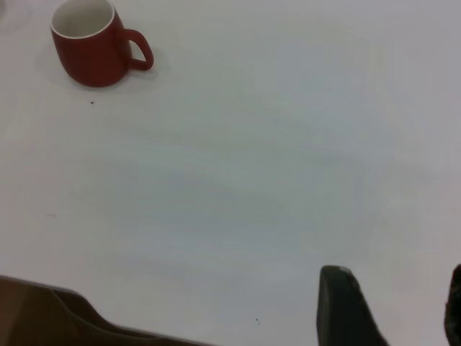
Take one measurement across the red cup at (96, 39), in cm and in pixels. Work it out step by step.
Actual span ~ 9.1 cm
Endpoints: (58, 55), (125, 28)
Span in pixels = sqrt((125 - 58)**2 + (55 - 28)**2) = 72 px
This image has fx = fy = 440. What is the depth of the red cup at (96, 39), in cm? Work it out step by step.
Distance = focal length * actual span / span in pixels = 440 * 9.1 / 72 = 55.6 cm
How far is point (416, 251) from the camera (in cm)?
47.4
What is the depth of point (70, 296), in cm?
46.5
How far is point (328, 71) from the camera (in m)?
0.601
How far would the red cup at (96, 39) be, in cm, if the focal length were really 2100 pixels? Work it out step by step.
Distance = focal length * actual span / span in pixels = 2100 * 9.1 / 72 = 265.4 cm
